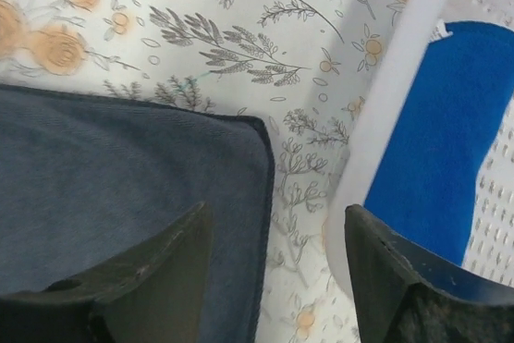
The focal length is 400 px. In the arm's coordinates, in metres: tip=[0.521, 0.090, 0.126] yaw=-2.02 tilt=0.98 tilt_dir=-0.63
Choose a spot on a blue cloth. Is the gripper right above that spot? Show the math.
Blue cloth: at (422, 191)
Going straight down, the gripper lands at: (232, 203)
Offset right in the image ~ 0.096 m
Offset up in the image ~ 0.008 m
Image right, in the arm's axes = (cos(yaw), sin(yaw)) = (cos(-2.02), sin(-2.02)) = (-0.434, -0.901)
Image up, in the arm's axes = (-sin(yaw), cos(yaw)) = (0.901, -0.434)
Move = offset right * image right + offset up * image up = 0.096 * (-0.434, -0.901) + 0.008 * (0.901, -0.434) = (-0.034, -0.090) m
Goal = tip + move = (0.521, 0.090) + (-0.034, -0.090) = (0.487, 0.000) m
Length of the move = sqrt((-0.034)**2 + (-0.090)**2) = 0.096 m
Lined up (within 0.02 m)? 0.096 >= 0.02, so no
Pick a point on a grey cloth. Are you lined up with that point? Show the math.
Grey cloth: at (38, 177)
Going straight down, the gripper lands at: (232, 203)
Offset right in the image ~ -0.117 m
Offset up in the image ~ 0.016 m
Image right, in the arm's axes = (cos(yaw), sin(yaw)) = (cos(-2.02), sin(-2.02)) = (-0.434, -0.901)
Image up, in the arm's axes = (-sin(yaw), cos(yaw)) = (0.901, -0.434)
Move = offset right * image right + offset up * image up = -0.117 * (-0.434, -0.901) + 0.016 * (0.901, -0.434) = (0.065, 0.098) m
Goal = tip + move = (0.521, 0.090) + (0.065, 0.098) = (0.586, 0.188) m
Length of the move = sqrt(0.065**2 + 0.098**2) = 0.118 m
Lined up (within 0.02 m)? 0.118 >= 0.02, so no
